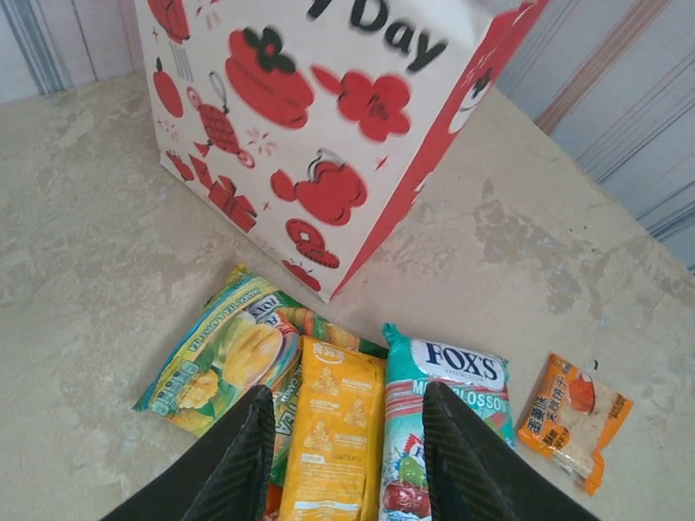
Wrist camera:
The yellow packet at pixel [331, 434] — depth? 28.5 centimeters
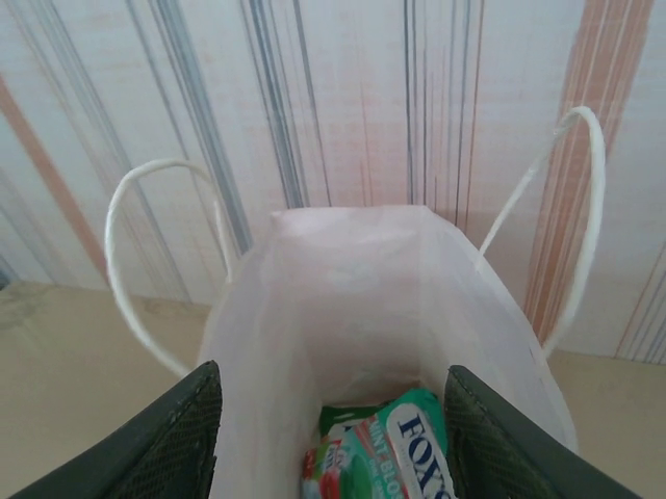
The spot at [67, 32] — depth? 40.4 centimeters
